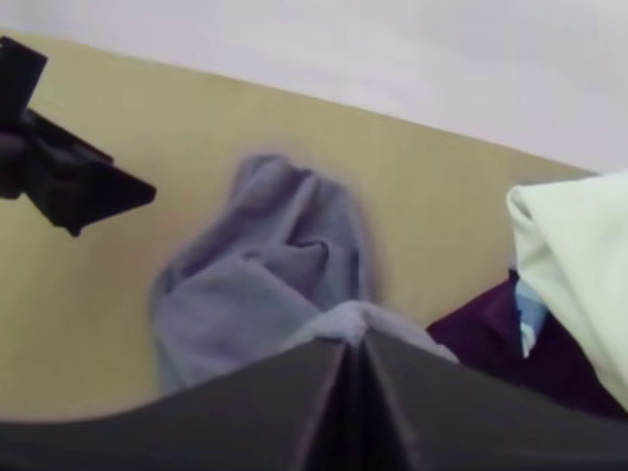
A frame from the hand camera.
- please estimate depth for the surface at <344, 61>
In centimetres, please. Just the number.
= 65
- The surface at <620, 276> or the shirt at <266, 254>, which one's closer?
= surface at <620, 276>
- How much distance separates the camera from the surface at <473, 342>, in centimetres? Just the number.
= 39
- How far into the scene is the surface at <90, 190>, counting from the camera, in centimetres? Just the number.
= 35
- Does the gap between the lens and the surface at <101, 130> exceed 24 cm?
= Yes
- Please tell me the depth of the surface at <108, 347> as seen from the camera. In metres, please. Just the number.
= 0.41
